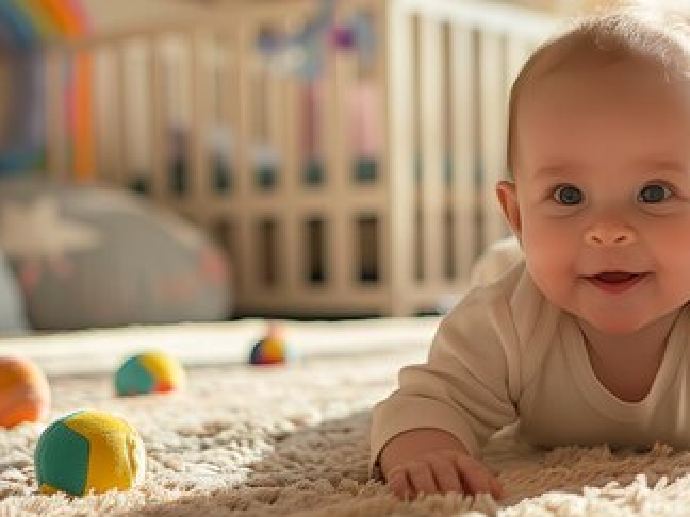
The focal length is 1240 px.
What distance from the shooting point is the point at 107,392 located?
1.25 meters

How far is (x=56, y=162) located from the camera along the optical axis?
301 centimetres

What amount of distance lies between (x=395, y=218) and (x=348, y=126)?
28 cm

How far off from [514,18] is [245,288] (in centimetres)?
84

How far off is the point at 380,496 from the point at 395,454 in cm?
8

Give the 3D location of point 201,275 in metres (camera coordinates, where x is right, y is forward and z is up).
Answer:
(-0.28, 2.46, -0.03)

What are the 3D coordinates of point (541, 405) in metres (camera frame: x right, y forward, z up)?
(0.13, 0.82, -0.10)

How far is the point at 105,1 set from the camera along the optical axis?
3.26 meters

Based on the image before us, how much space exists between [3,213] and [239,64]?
60 centimetres

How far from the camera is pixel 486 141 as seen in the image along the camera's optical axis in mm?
2707

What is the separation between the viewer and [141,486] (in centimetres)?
72

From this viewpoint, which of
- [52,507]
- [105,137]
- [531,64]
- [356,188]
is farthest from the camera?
[105,137]

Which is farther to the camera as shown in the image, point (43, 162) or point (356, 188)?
point (43, 162)

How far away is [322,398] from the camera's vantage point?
1114mm

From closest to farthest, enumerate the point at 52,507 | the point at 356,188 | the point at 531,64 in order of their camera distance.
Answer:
1. the point at 52,507
2. the point at 531,64
3. the point at 356,188

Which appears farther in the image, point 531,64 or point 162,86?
point 162,86

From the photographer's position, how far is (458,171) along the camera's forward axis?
2.58 metres

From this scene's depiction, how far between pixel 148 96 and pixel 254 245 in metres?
0.57

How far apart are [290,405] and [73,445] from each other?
36 centimetres

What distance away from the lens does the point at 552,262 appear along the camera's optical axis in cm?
75

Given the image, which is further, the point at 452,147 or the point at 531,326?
the point at 452,147

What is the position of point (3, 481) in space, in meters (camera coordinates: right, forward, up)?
(-0.20, 0.75, -0.13)

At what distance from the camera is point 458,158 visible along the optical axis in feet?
8.46
